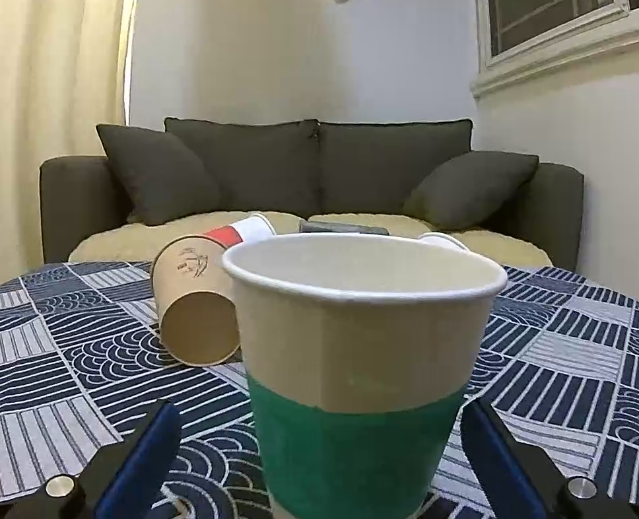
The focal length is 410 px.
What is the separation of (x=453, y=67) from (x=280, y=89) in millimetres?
676

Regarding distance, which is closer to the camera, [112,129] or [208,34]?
[112,129]

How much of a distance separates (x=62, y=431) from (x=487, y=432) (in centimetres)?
18.3

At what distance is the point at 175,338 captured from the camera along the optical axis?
22.6cm

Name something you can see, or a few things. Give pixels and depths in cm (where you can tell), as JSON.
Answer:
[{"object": "patterned tablecloth", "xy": [12, 403], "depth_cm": 16.9}, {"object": "green band", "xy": [354, 469]}, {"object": "brown paper cup", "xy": [196, 310], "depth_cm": 22.6}, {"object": "sofa", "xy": [309, 184], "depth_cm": 133.5}]

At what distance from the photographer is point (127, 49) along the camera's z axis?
55.36 inches

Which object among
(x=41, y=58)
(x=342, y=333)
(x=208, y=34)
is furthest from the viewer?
(x=208, y=34)

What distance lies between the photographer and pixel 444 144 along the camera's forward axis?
128.5cm

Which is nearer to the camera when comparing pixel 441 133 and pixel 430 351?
pixel 430 351

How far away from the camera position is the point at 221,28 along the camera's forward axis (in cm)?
137.5

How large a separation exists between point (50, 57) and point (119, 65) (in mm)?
471

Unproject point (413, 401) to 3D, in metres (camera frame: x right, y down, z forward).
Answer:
(0.021, 0.031, 0.083)

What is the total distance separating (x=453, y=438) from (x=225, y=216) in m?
1.02

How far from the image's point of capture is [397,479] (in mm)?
92

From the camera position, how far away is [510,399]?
196 mm

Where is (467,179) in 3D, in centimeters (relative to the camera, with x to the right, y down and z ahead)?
(37.6, -21.1, 98.7)

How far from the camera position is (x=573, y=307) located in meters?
0.36

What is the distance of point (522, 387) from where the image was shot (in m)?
0.21
